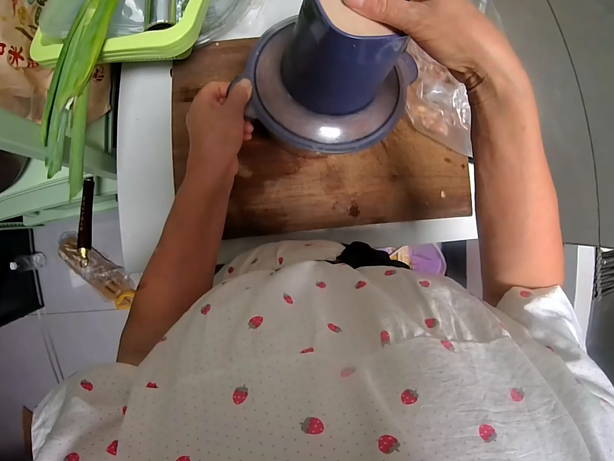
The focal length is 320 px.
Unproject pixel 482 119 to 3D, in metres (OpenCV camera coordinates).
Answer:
(0.119, -0.079, 0.186)

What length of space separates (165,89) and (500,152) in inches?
16.95

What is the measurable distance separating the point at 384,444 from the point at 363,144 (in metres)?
0.28

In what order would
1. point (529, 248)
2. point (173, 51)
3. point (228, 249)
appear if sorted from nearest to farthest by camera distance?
point (529, 248), point (173, 51), point (228, 249)

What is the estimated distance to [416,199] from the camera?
18.15 inches

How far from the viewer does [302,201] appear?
1.427ft

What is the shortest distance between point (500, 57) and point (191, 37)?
11.57 inches

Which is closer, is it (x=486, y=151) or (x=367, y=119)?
(x=486, y=151)

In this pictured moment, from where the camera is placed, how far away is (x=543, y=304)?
190 millimetres

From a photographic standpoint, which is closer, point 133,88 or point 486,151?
point 486,151

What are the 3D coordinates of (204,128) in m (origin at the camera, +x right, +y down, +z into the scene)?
(-0.095, -0.097, 0.278)

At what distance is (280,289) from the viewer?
24.1cm

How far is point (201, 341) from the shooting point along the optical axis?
188 mm

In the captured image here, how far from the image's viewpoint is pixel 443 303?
21.8 cm

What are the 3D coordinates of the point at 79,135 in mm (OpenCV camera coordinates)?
(-234, -104, 258)

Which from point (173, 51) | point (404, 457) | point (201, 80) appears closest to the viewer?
point (404, 457)

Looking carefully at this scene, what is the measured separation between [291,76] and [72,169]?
0.802ft

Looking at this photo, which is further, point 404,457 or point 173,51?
point 173,51

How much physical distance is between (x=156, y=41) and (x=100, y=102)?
21.8 centimetres

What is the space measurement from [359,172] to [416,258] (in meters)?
0.94

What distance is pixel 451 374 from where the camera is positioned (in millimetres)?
152

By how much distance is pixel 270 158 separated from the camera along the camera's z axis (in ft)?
1.40

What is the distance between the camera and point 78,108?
0.25m
